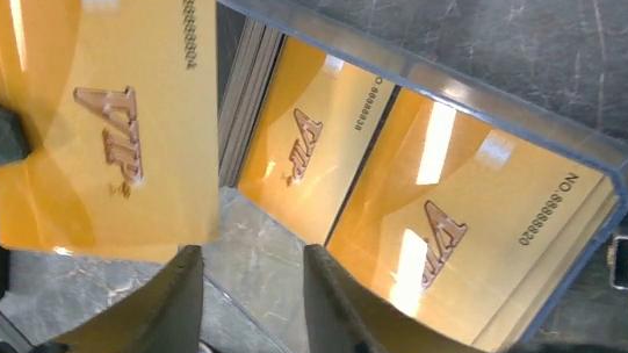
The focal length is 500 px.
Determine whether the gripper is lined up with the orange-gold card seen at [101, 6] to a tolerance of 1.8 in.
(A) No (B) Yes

(A) No

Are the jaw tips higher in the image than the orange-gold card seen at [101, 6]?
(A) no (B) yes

(A) no

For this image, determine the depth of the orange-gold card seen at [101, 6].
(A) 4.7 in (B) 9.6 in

(A) 4.7 in

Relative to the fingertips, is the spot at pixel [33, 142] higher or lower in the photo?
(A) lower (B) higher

(B) higher

